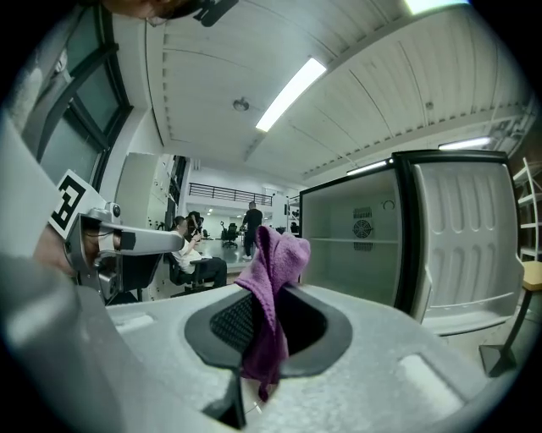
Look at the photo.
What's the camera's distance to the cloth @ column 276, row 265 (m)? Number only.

0.09

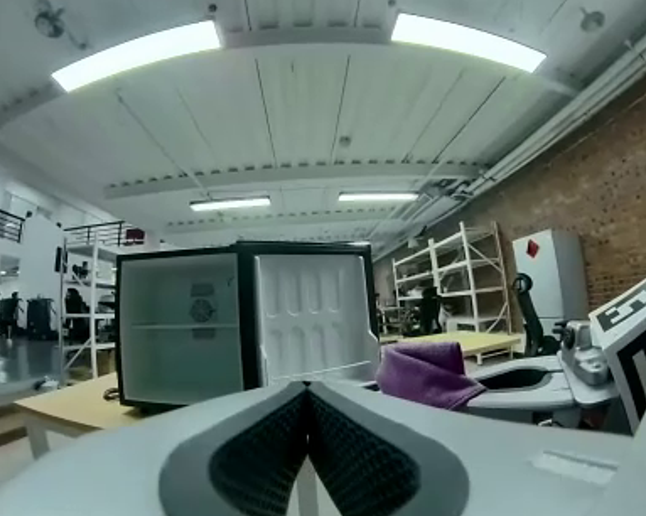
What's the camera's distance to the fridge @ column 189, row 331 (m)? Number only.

0.81

